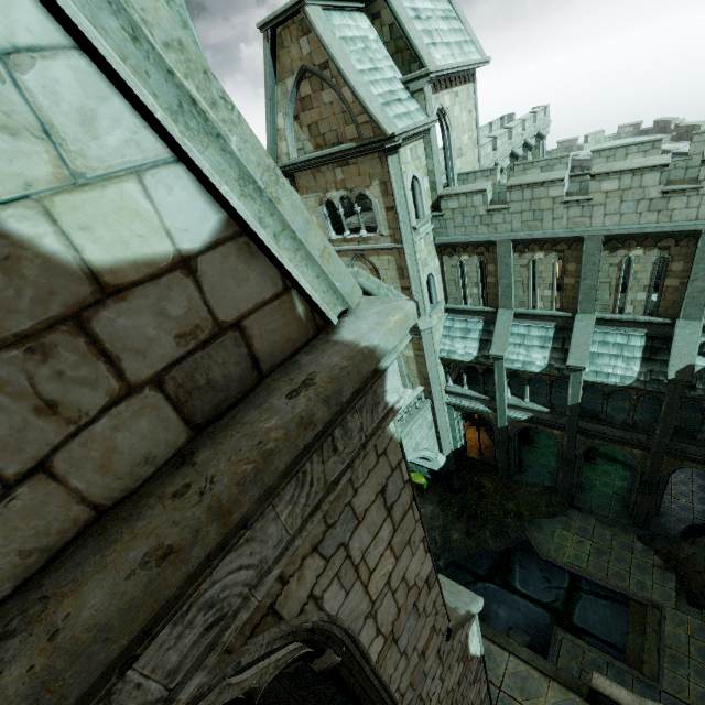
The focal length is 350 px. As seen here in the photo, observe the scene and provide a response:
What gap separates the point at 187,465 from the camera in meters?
1.43

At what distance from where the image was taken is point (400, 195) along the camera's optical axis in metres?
14.1

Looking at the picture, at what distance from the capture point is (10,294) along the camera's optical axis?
3.36 ft

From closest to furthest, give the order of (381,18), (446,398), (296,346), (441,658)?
1. (296,346)
2. (441,658)
3. (381,18)
4. (446,398)

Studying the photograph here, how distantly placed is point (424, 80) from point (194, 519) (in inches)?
668

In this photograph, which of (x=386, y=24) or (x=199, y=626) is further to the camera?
(x=386, y=24)

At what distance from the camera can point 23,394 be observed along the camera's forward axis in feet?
3.57

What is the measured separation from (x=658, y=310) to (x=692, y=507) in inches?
456

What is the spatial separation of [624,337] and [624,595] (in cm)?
1159

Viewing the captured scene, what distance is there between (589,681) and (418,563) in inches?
361

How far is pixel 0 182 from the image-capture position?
983mm

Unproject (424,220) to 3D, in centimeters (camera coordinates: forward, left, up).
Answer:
(1559, -319, 582)

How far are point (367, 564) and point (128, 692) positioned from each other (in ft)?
6.77

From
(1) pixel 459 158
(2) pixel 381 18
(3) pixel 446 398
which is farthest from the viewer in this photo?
(3) pixel 446 398

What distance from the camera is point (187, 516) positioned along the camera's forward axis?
1221 mm

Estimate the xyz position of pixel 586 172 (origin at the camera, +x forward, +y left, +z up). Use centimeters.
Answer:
(1489, -989, 761)

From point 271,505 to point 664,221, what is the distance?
15614 mm

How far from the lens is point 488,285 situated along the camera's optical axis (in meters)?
16.8

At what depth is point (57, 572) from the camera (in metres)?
1.17

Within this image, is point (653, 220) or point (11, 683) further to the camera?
point (653, 220)

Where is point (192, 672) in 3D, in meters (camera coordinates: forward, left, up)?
(1.43, 0.65, -1.30)

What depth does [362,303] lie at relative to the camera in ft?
7.52
